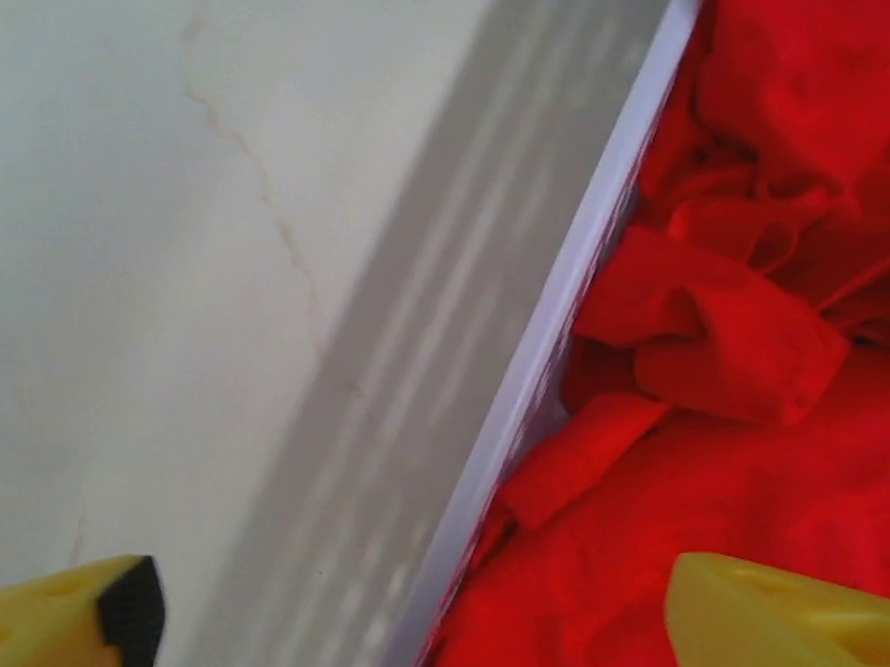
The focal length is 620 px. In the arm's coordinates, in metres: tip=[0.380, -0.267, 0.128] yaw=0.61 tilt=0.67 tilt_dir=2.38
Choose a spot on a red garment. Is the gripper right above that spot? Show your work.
Red garment: at (748, 299)
Going straight down, the gripper lands at: (440, 559)
Error right in the image ≈ 0.066 m
Error up in the image ≈ 0.053 m
Image right, in the arm's axes = (cos(yaw), sin(yaw)) = (cos(0.61), sin(0.61)) = (0.820, 0.573)
Image up, in the arm's axes = (-sin(yaw), cos(yaw)) = (-0.573, 0.820)
Move = error right · image right + error up · image up = 0.066 · (0.820, 0.573) + 0.053 · (-0.573, 0.820) = (0.024, 0.081) m
New position = tip + move = (0.380, -0.267) + (0.024, 0.081) = (0.404, -0.186) m
Length of the move = √(0.024² + 0.081²) = 0.084 m
Lined up (within 0.02 m)? 0.084 ≥ 0.02, so no
